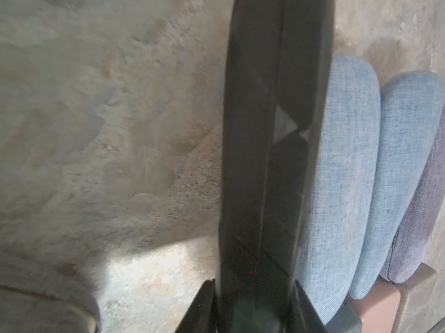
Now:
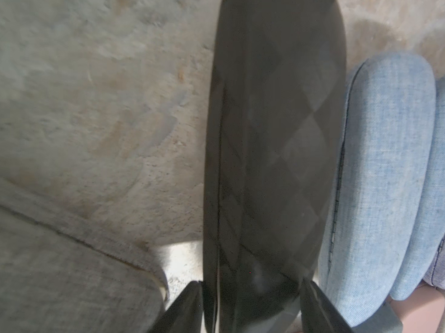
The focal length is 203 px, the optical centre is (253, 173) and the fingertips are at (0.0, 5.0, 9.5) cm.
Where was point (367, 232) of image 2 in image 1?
[323, 237]
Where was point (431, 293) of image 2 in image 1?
[387, 289]
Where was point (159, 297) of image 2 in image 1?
[79, 332]
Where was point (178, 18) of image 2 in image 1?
[98, 3]
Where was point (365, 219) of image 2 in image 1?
[320, 224]
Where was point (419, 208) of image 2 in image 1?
[371, 209]
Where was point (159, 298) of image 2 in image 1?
out of view
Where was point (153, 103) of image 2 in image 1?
[70, 101]
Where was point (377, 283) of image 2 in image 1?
[335, 286]
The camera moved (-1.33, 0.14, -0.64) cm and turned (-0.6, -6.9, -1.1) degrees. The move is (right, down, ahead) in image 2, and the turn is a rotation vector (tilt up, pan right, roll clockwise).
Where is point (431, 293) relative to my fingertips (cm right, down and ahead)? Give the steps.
Match in image 1: (387, 289)
Lens distortion: small
Without the rotation = (387, 289) rotated by (0.6, 6.9, 1.1) degrees = (422, 300)
Parallax in x = 422 - 431 = -9 px, too small to triangulate
Depth ≈ 19.0 cm
Right of the camera ≈ 16.8 cm
Down from the camera ≈ 10.6 cm
From the fingertips = (right, down, depth) - fingertips = (16.8, 10.6, 19.0) - (0.0, 5.0, 9.5) = (16.8, 5.6, 9.5) cm
Is that point where the fingertips would close? no
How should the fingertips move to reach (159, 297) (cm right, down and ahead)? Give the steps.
Match in image 1: (79, 332)
Lens distortion: small
Without the rotation = (79, 332) rotated by (0.6, 6.9, 1.1) degrees = (116, 312)
Parallax in x = 116 - 159 = -43 px
Pixels from centre = 116 - 253 = -137 px
Depth = (focal length × move right - pixels from centre × move ahead) / parallax = (203 × (-1.33) - (-137) × (-0.64)) / (-43) = (-269.99 - 87.68) / (-43) = -357.67 / (-43) = 8.3 cm
Right of the camera ≈ -3.9 cm
Down from the camera ≈ 4.8 cm
From the fingertips = (right, down, depth) - fingertips = (-3.9, 4.8, 8.3) - (0.0, 5.0, 9.5) = (-3.9, -0.2, -1.2) cm
Is that point where the fingertips would close? maybe
